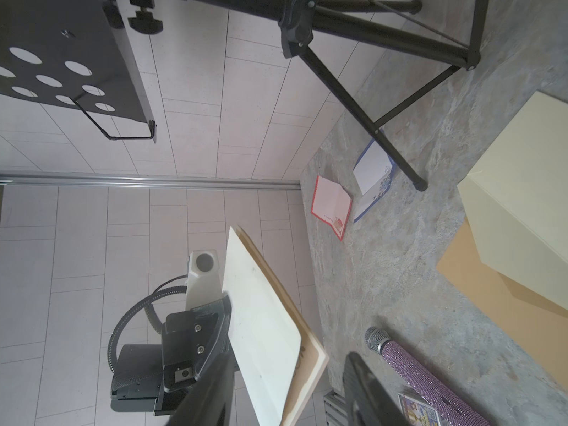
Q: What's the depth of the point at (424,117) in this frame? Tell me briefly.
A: 43.3 cm from the camera.
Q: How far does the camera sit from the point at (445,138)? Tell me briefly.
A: It's roughly 39.4 cm from the lens.
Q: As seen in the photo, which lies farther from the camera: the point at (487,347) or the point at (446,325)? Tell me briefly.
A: The point at (446,325) lies farther out.
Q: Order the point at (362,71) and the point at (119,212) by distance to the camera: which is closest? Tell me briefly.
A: Going with the point at (362,71).
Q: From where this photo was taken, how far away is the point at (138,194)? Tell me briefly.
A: Its depth is about 83.7 cm.
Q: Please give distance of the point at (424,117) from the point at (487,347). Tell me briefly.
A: ~35.5 cm
